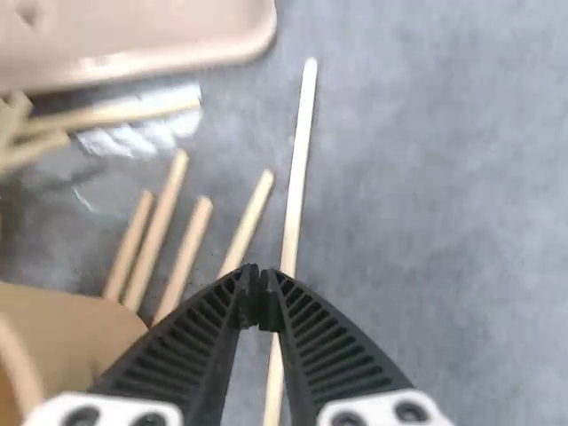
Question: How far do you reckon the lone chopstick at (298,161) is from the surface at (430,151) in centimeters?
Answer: about 5.5 cm

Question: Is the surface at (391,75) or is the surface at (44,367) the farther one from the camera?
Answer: the surface at (391,75)

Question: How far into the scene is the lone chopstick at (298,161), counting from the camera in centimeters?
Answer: about 16.9 cm

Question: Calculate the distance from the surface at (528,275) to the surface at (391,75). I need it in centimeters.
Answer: about 9.9 cm

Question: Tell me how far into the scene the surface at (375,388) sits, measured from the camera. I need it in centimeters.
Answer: about 8.3 cm

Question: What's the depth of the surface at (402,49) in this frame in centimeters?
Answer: about 17.5 cm

